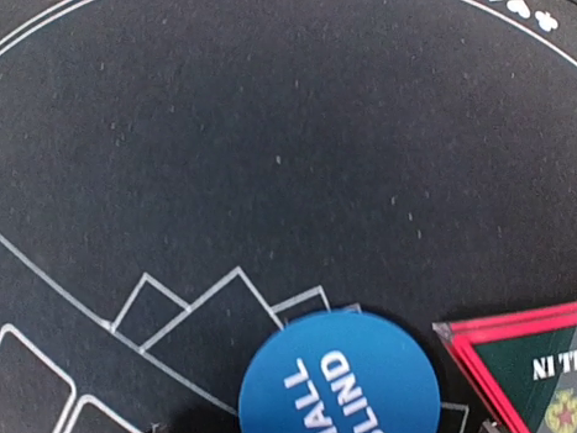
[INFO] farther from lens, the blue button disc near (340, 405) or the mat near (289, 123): the mat
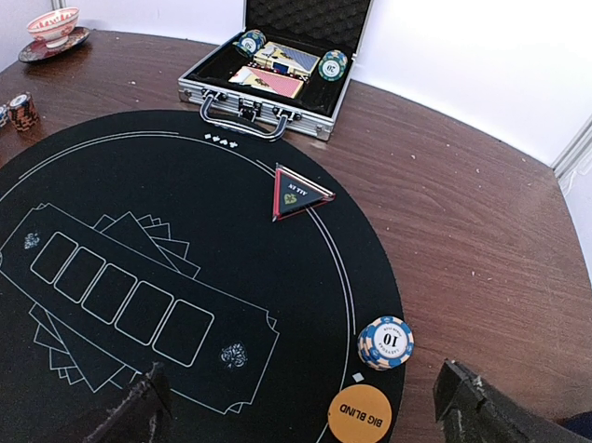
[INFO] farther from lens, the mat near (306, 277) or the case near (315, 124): the case
